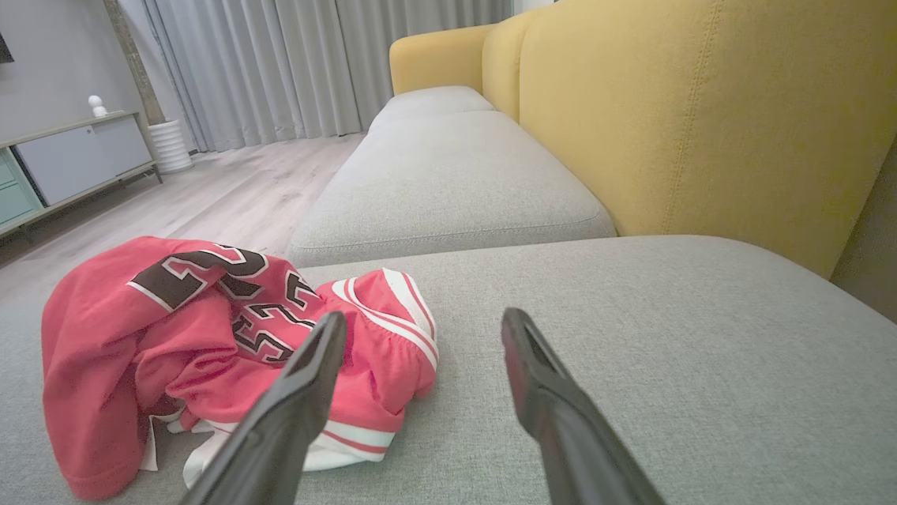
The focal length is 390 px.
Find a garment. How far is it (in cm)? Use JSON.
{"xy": [180, 317], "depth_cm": 23.4}
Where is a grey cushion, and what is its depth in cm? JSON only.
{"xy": [450, 185], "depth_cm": 70.3}
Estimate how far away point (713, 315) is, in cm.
30.8
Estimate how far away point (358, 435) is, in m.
0.214
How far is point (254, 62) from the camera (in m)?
3.335
